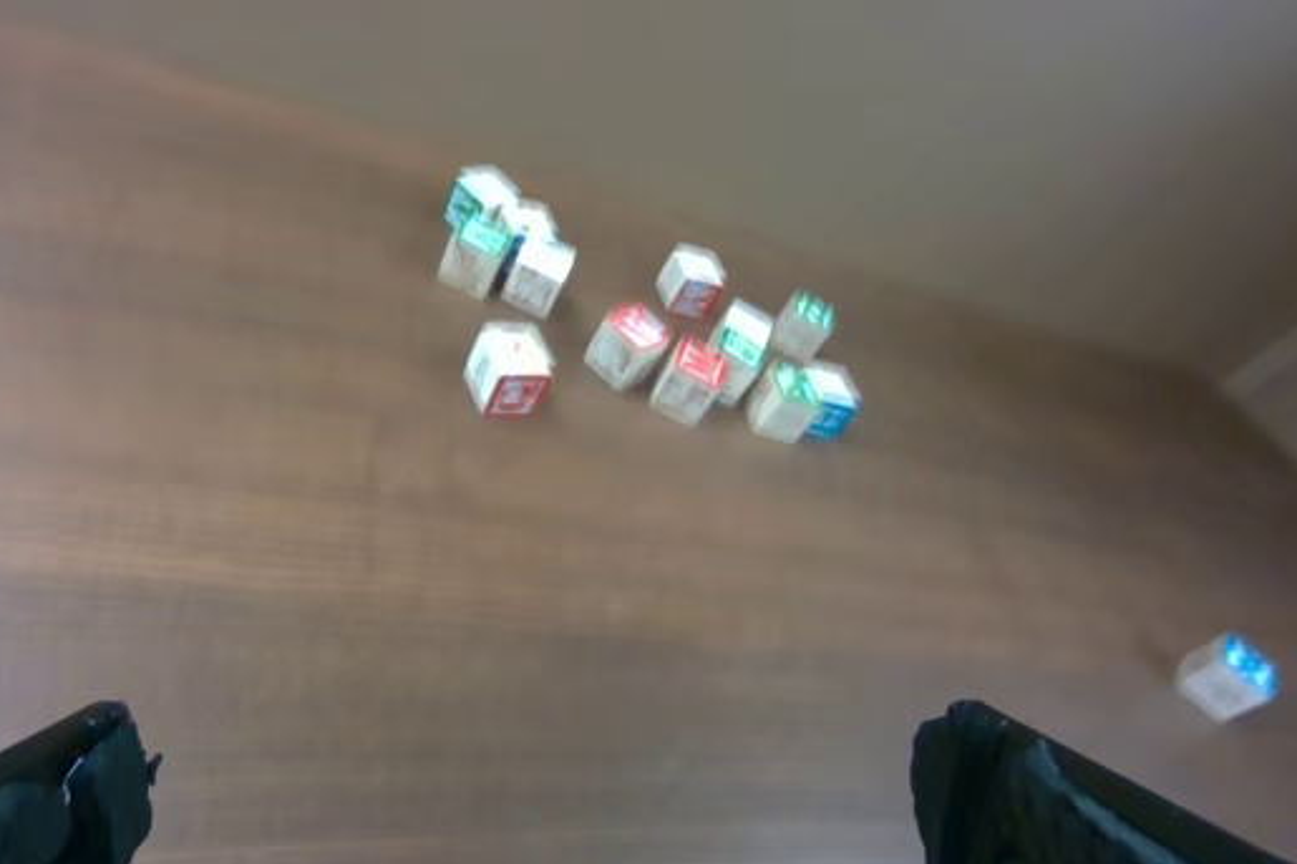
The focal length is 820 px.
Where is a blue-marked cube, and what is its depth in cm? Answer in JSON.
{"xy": [1227, 678], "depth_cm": 46.0}
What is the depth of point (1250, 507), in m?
0.712
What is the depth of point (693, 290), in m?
0.538
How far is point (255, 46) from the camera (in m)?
0.518
